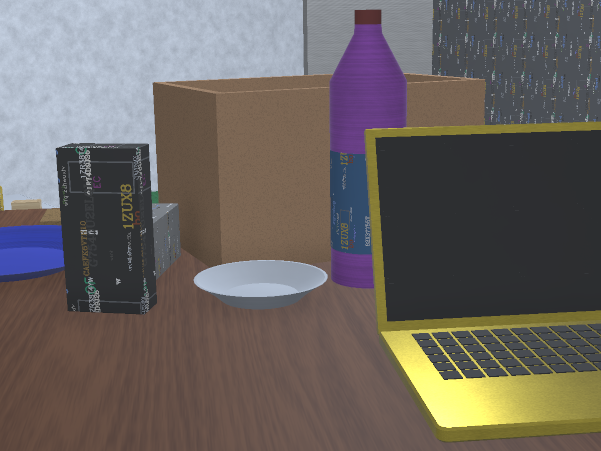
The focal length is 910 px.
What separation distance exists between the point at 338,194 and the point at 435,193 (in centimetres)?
17.7

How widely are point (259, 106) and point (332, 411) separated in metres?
0.469

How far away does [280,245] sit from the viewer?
3.695 feet

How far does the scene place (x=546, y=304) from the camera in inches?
34.66

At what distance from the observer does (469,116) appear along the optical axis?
121.0 centimetres

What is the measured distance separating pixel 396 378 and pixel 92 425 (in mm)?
257

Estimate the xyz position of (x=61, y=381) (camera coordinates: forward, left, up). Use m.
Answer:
(0.782, 0.207, -0.135)

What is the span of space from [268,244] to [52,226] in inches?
14.03

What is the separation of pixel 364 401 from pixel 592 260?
301mm

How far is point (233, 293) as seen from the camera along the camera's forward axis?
1016 mm

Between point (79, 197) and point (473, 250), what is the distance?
40.6 centimetres

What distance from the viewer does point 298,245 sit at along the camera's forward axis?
1.137m

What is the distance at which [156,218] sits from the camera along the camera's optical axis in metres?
1.094

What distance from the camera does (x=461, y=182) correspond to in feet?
2.905

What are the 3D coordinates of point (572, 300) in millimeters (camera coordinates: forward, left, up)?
(884, -263, -73)

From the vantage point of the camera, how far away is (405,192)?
0.878 m

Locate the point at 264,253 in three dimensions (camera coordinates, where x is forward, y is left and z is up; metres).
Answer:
(1.119, 0.044, -0.035)

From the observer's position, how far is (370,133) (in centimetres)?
88.2
